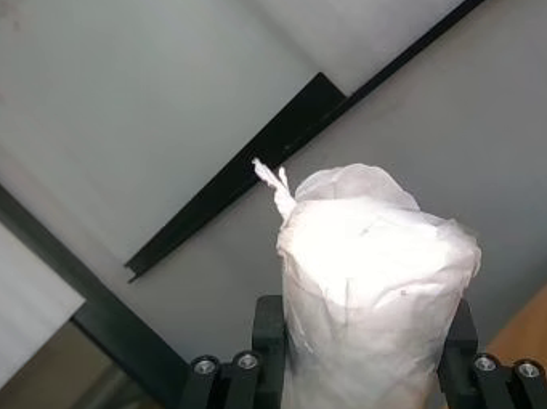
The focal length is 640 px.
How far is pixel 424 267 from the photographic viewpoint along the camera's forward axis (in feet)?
0.49

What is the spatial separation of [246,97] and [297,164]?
0.423ft

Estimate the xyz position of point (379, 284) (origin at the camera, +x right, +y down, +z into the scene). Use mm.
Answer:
(25, 19, 149)

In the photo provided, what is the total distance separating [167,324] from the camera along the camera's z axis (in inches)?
87.18

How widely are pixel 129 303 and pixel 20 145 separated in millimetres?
786

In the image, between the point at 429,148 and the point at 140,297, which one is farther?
the point at 140,297

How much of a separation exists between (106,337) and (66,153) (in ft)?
3.26

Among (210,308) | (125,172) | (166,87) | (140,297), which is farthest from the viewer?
(140,297)

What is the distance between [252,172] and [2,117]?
934 mm

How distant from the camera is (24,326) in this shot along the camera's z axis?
223.3 centimetres

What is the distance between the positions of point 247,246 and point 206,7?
59.4 cm

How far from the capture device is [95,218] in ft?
5.92

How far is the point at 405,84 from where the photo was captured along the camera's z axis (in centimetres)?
68.7

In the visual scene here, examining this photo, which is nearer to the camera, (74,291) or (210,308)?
(210,308)

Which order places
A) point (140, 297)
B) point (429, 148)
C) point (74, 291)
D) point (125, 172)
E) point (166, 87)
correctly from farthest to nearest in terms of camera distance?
point (74, 291)
point (140, 297)
point (125, 172)
point (166, 87)
point (429, 148)

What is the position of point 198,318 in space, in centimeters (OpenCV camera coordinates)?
(-21.8, 33.0, 190.6)

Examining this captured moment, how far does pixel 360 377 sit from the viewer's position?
160 mm

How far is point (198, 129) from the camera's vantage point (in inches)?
41.74

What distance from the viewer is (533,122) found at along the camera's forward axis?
24.22 inches

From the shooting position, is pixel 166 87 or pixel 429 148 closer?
pixel 429 148

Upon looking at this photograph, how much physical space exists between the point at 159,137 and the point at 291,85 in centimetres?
42.6

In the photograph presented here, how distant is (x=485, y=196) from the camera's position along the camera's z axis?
73.9cm

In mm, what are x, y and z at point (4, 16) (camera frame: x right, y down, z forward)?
(-514, -360, 1217)
